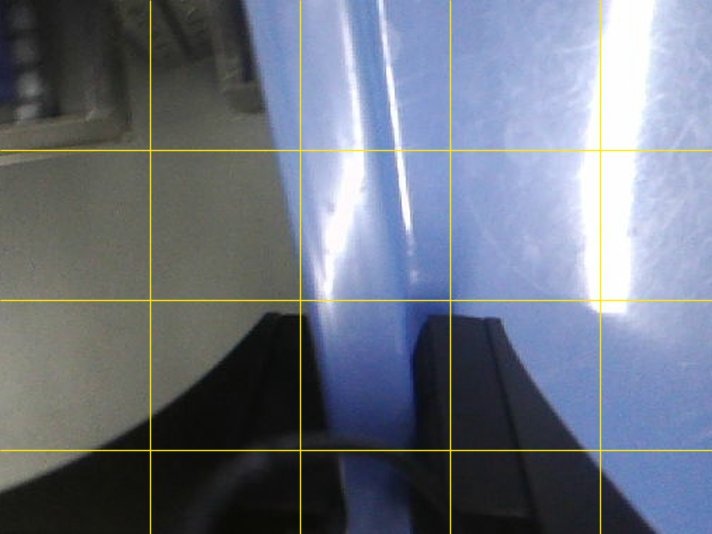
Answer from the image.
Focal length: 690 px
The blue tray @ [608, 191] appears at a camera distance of 15 cm.
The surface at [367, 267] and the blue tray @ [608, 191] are 8 cm apart.
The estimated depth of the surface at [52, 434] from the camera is 109 cm.
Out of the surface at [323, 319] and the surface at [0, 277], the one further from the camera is the surface at [0, 277].
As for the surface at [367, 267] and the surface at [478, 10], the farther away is the surface at [478, 10].
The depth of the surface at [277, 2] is 9 cm.
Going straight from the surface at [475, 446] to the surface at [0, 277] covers 111 cm.
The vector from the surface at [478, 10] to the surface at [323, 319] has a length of 8 cm.
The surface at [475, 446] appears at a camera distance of 8 cm.
